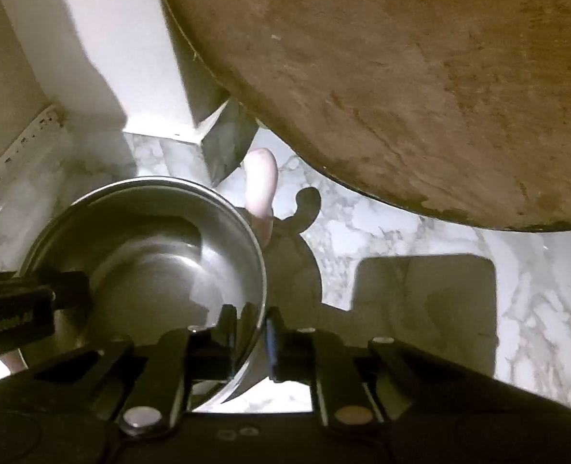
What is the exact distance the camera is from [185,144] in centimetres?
24.7

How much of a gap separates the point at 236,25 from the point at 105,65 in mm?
114

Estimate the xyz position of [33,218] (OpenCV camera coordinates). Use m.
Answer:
(-0.217, -0.012, 0.255)

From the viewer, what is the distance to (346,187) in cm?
28.1

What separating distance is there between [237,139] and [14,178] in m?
0.194

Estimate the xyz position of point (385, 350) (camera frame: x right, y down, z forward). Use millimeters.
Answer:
(25, 30, 85)

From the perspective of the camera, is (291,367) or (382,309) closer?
(291,367)

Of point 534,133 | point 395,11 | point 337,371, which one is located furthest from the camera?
point 534,133

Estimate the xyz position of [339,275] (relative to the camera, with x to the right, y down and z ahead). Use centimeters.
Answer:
(3.7, 3.0, 24.2)

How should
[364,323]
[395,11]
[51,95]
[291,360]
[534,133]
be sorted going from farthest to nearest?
[51,95], [364,323], [534,133], [395,11], [291,360]

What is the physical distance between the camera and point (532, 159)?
0.600 feet

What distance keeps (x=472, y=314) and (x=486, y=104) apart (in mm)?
138

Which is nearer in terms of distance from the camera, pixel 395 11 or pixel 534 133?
pixel 395 11

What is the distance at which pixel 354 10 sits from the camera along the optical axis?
0.144 metres

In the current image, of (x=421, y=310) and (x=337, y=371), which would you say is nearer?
(x=337, y=371)

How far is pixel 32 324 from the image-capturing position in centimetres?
10.6

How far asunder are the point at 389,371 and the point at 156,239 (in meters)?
0.141

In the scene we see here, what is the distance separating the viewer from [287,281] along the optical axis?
24.1 centimetres

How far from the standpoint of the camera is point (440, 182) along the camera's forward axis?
228 mm

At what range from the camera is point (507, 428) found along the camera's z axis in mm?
49

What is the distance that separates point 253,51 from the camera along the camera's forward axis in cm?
17.8

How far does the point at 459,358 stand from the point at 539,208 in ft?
0.402

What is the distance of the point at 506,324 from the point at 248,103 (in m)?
0.232
